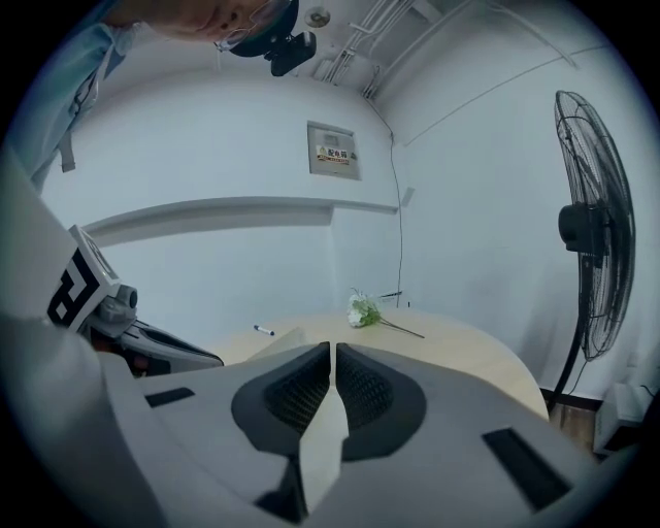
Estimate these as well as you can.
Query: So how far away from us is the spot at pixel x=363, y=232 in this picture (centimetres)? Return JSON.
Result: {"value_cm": 130.7}
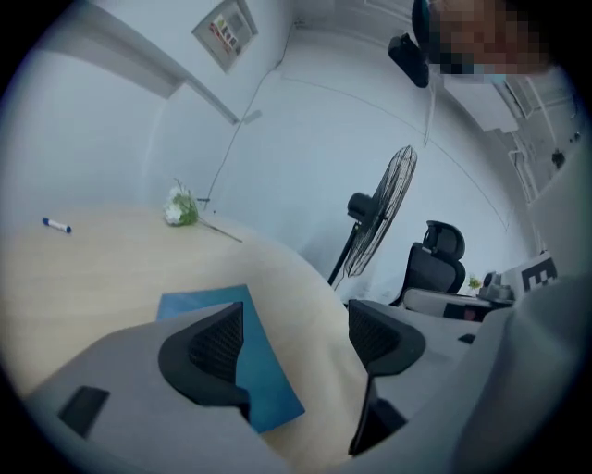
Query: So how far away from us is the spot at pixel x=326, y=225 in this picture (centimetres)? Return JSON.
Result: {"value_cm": 135.9}
